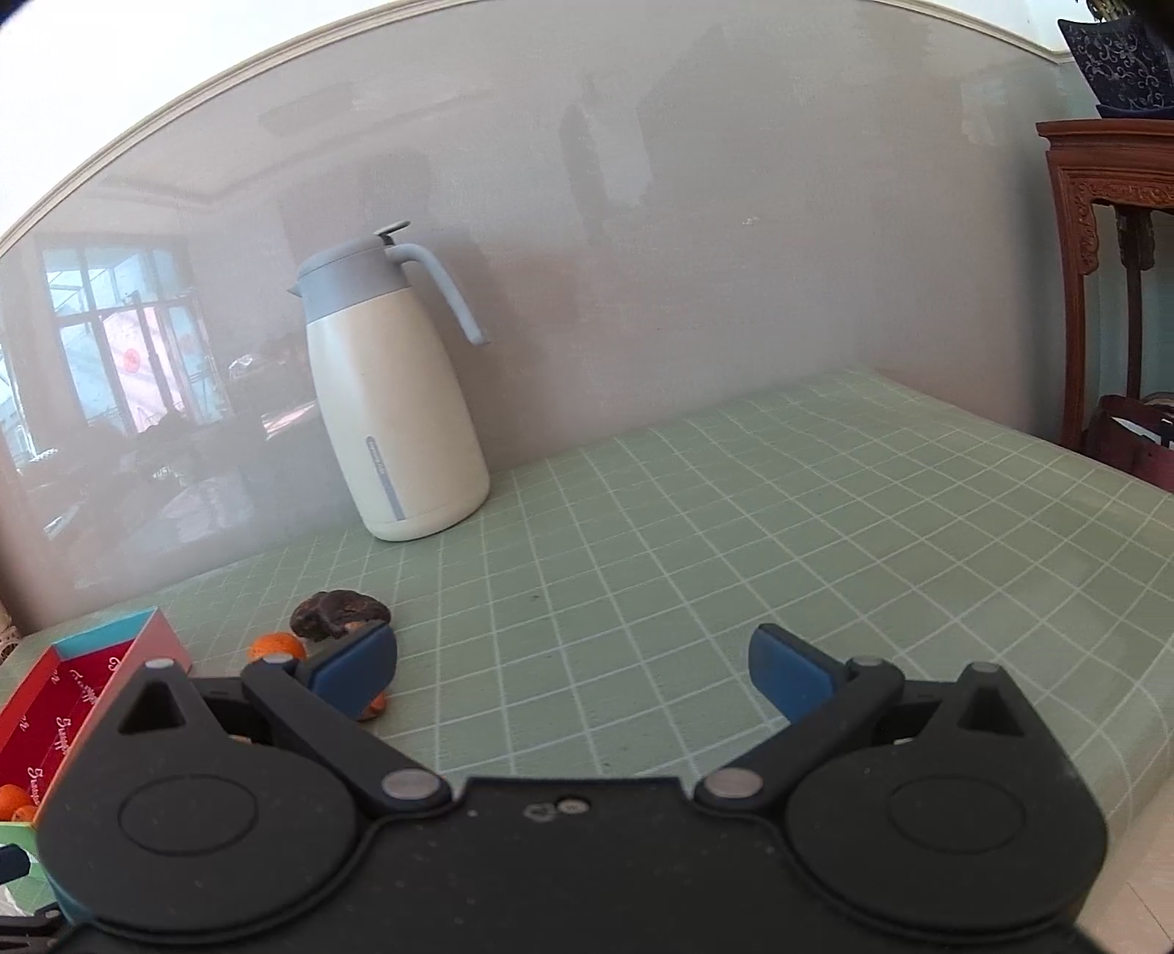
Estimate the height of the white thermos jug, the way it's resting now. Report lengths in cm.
About 24.4 centimetres.

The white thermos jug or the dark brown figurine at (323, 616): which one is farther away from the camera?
The white thermos jug.

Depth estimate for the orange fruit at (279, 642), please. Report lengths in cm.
About 29.9 centimetres.

